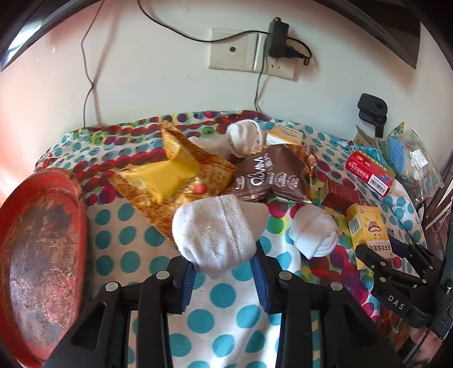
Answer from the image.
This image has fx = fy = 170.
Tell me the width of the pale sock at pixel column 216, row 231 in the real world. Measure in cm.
5.0
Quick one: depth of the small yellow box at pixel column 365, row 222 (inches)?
6.7
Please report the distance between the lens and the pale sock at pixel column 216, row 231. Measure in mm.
93
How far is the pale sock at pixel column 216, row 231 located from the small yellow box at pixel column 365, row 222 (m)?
0.205
